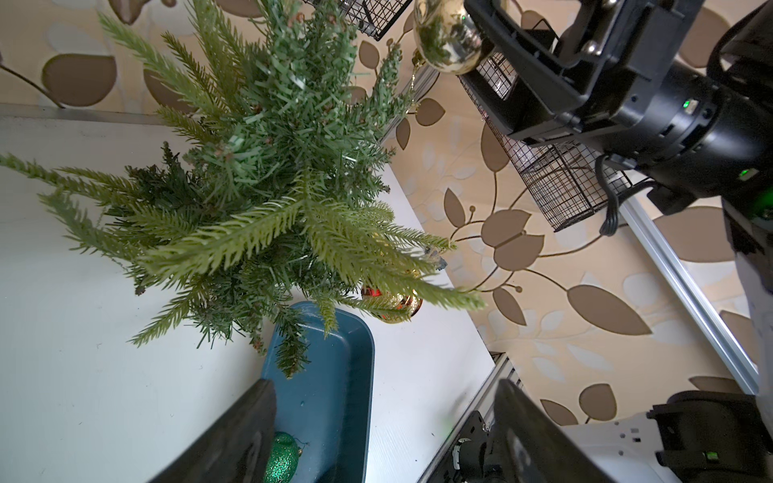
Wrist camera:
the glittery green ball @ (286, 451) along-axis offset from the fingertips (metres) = 0.121
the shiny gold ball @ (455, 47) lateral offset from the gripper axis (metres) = 0.045 to the right
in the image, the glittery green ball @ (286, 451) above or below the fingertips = below
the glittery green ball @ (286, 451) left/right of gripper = left
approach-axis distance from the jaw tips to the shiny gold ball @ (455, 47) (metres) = 0.146
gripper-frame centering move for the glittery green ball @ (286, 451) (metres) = 0.121 to the left / 0.273 down
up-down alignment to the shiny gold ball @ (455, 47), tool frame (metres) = 0.114 up
